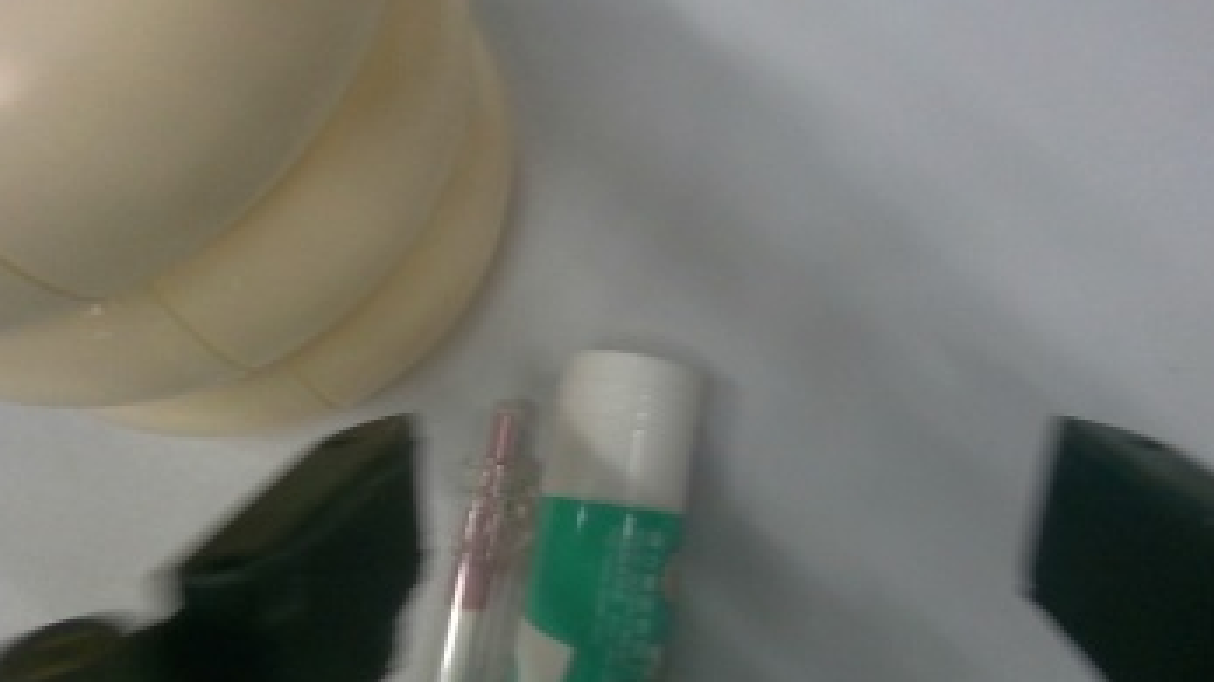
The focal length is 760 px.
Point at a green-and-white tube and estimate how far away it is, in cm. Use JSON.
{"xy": [596, 613], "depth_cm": 12.2}
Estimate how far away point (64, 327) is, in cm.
8.8
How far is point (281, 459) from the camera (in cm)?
14.9
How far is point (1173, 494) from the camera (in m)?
0.070
